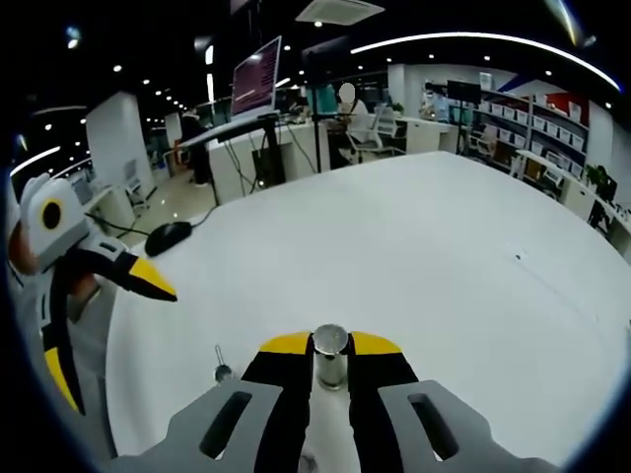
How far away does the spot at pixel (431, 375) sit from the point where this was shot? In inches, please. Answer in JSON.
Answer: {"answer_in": 5.2}
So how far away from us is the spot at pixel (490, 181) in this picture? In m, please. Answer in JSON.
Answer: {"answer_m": 0.488}
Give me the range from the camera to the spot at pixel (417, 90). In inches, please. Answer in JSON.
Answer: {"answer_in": 162.0}
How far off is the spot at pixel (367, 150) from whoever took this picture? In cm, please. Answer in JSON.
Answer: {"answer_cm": 205.8}
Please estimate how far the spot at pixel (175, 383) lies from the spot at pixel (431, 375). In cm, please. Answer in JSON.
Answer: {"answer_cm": 23.4}
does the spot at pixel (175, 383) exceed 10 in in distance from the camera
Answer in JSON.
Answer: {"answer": false}
